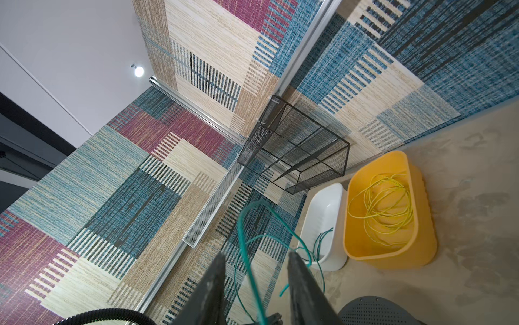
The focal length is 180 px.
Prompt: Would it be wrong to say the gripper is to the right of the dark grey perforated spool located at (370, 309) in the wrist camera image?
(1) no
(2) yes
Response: (2)

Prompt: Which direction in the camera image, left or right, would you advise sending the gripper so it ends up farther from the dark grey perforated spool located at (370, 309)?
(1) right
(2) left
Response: (2)

